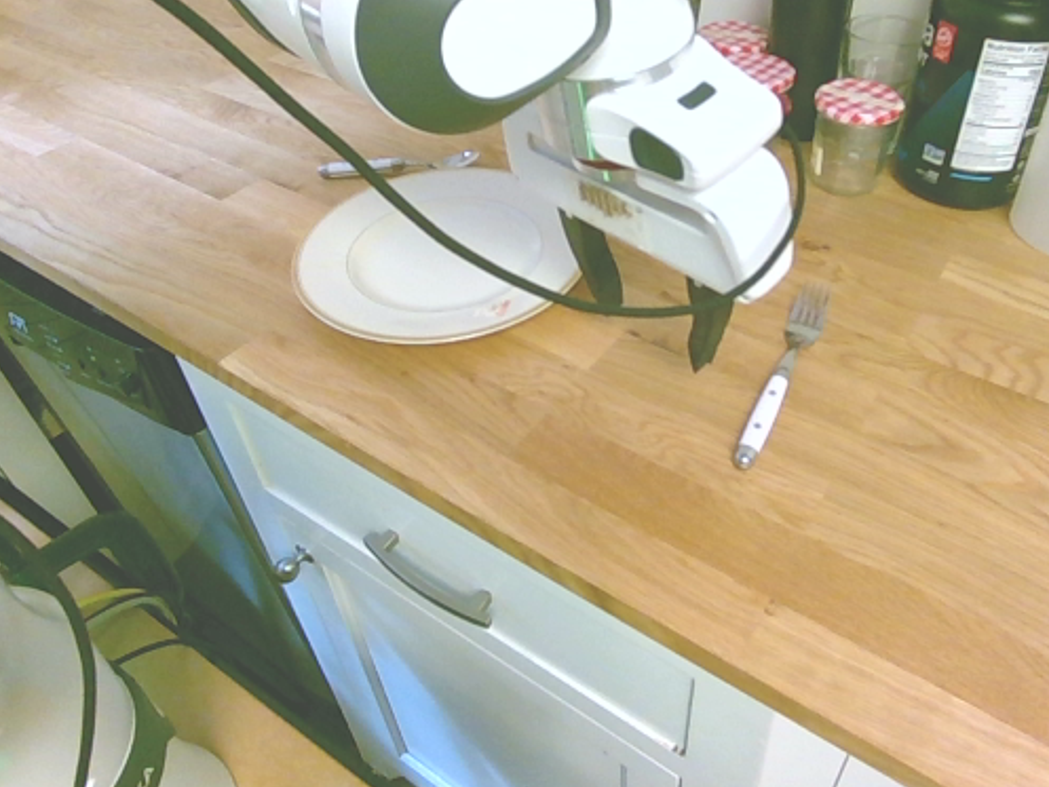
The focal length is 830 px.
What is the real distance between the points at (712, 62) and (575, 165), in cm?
10.9
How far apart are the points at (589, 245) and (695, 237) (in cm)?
12.0
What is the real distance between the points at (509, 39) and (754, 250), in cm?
16.3
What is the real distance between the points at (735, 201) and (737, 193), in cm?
0.4
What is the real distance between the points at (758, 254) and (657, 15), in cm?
12.3
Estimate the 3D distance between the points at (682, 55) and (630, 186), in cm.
8.5
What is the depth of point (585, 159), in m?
0.44
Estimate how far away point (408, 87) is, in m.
0.31
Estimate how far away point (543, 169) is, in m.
0.51
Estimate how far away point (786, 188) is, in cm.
41.2
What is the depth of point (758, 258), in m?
0.41
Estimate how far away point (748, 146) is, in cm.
38.6
